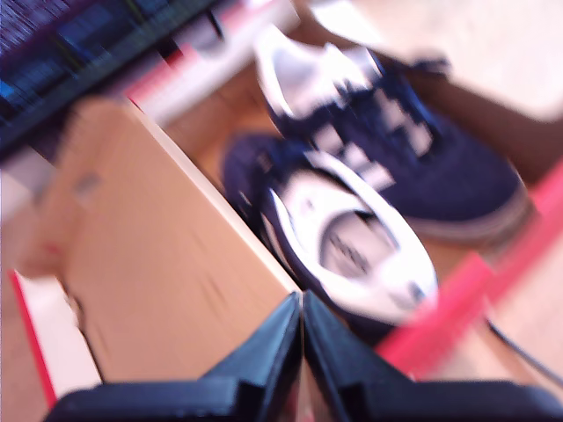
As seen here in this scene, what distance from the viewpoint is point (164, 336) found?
30.3cm

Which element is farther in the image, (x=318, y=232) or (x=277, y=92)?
(x=277, y=92)

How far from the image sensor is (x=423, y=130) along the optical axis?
1.051ft

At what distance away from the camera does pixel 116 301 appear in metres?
0.353

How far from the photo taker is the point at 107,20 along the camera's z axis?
39.7 cm

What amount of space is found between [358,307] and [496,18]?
406 millimetres

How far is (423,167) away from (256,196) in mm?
138

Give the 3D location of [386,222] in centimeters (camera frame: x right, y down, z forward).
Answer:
(6.4, 0.2, 26.7)

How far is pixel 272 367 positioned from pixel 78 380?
0.320 metres

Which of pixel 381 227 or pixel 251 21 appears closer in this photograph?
pixel 381 227

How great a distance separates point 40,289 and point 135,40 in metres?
0.274

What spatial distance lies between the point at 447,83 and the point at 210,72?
23.6 cm

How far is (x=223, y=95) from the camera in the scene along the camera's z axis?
447mm

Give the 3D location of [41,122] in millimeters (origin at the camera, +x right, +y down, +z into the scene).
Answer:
(-263, -102, 422)

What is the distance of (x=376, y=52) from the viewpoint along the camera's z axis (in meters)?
0.367

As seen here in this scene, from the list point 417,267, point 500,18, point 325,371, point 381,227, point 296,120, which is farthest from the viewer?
point 500,18

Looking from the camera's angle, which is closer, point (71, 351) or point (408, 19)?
point (71, 351)

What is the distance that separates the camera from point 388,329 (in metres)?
0.243

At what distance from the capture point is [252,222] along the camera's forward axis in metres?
0.343

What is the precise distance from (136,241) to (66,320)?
0.118 meters

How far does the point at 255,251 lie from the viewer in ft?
0.834

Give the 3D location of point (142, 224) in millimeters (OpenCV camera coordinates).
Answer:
(-127, 5, 340)

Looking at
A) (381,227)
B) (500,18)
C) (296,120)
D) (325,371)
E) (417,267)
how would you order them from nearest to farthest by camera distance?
(325,371)
(417,267)
(381,227)
(296,120)
(500,18)
